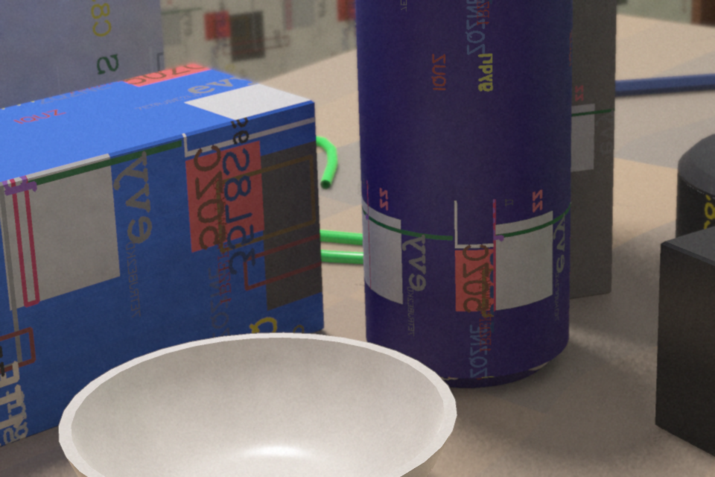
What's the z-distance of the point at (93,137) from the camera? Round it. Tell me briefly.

It's 20 in away.

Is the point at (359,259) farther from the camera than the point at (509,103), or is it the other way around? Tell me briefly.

It would be the point at (359,259).

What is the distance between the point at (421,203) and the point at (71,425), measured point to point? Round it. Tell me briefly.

The distance is about 5 in.

